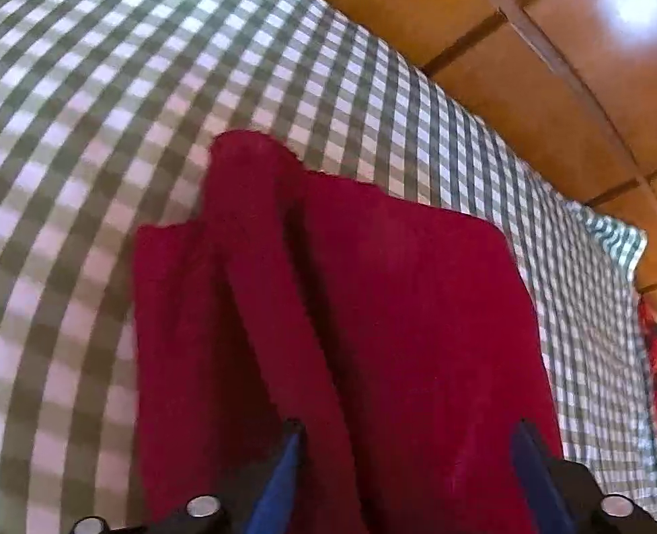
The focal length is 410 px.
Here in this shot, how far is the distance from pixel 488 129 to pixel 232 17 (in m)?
0.35

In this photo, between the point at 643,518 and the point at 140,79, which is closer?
the point at 643,518

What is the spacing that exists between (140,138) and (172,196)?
0.04m

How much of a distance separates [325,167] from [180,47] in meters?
0.14

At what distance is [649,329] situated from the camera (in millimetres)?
595

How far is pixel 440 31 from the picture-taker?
425 mm

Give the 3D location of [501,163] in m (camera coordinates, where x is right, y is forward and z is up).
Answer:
(0.204, 0.461, 0.133)

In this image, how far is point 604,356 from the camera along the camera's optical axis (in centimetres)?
46.2

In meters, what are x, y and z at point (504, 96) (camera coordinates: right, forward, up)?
(0.221, 0.484, 0.238)

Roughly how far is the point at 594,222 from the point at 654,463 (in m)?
0.44

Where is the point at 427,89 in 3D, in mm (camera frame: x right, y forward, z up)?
(99, 415, 198)

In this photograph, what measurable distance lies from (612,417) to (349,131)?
0.48 metres

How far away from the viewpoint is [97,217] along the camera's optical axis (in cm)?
17.4

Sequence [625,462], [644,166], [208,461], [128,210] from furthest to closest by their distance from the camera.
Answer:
1. [644,166]
2. [625,462]
3. [128,210]
4. [208,461]

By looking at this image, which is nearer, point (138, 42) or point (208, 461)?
point (208, 461)

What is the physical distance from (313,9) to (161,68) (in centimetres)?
19.2

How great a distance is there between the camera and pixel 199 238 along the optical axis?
0.606ft

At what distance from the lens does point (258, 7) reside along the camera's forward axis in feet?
1.00

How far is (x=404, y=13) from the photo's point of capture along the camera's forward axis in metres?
0.41

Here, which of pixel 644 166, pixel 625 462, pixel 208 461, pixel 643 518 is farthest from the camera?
pixel 644 166

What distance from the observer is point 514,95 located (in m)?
0.48

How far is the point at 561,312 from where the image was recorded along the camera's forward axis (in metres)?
0.42
